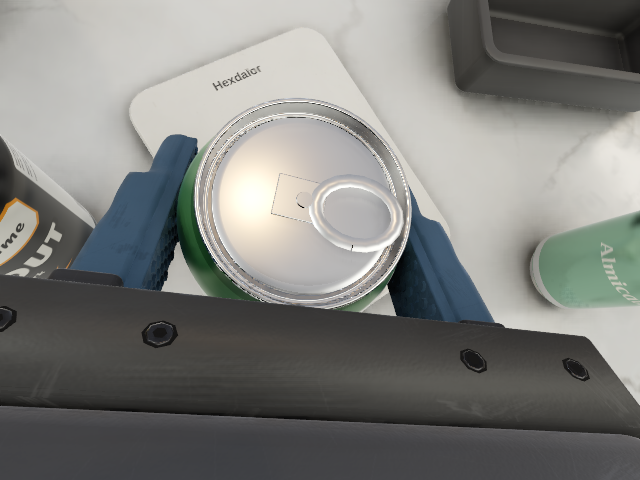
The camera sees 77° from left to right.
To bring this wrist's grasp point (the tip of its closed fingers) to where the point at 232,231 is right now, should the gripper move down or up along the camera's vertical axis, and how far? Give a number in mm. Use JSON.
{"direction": "down", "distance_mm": 21}

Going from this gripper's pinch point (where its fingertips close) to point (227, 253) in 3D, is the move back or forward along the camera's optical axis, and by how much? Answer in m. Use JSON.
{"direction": "back", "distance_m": 0.055}

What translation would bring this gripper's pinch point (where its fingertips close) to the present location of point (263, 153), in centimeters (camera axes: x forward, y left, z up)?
(-4.8, 0.3, -0.1)

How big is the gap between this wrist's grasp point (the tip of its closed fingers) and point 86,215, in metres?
0.159

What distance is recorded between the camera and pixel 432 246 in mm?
117

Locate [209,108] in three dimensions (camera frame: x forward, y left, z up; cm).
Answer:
(29.8, 8.2, 9.7)

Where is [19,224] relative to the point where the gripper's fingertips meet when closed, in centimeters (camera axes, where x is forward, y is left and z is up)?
(1.0, 10.9, -1.7)

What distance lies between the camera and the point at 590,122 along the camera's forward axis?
16.13 inches

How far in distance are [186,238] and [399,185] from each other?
0.189ft

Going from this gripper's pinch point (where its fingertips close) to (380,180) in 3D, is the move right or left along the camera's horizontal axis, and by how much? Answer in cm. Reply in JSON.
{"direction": "right", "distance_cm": 2.8}

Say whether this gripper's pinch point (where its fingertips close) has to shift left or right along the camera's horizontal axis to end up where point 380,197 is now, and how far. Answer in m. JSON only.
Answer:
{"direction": "right", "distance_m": 0.028}

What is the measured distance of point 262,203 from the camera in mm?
99

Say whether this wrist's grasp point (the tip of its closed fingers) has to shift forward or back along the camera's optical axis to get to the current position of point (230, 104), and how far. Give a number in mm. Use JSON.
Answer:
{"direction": "forward", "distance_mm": 152}

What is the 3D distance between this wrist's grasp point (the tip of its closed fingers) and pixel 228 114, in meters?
0.175

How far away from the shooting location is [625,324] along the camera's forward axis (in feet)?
1.207

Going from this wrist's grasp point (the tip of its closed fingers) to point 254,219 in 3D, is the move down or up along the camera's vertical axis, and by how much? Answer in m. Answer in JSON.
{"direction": "down", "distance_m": 0.018}

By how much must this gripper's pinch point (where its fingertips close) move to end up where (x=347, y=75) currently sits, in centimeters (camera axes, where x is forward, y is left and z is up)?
(18.1, -3.4, 11.3)

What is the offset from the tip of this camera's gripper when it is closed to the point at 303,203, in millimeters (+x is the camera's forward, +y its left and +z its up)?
(-50, -8, -14)

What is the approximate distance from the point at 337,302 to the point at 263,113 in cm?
5.2

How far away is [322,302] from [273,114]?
51 millimetres
